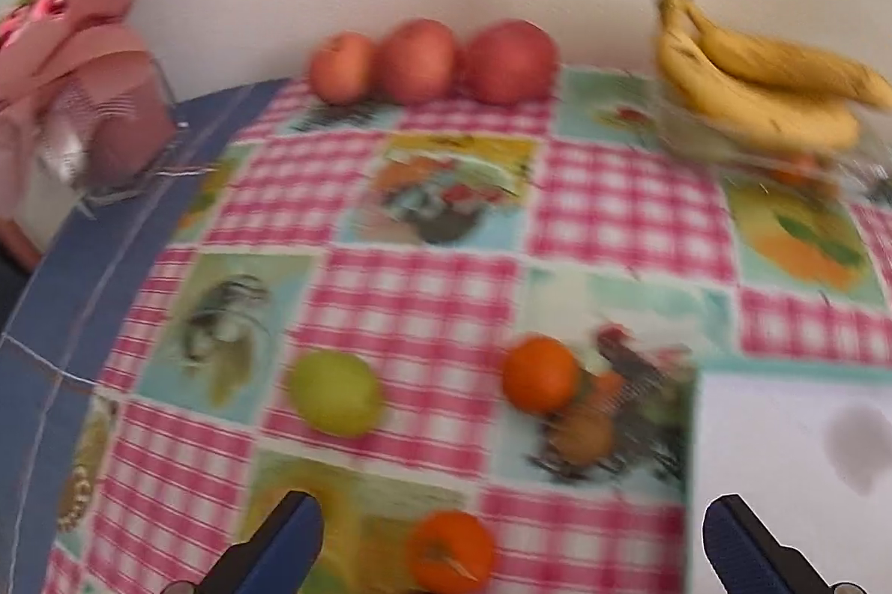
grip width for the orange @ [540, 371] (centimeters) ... 3.5
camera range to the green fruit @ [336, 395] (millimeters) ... 192
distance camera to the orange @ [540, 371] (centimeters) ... 19.8
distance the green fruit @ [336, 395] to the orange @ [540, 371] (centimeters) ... 9.0
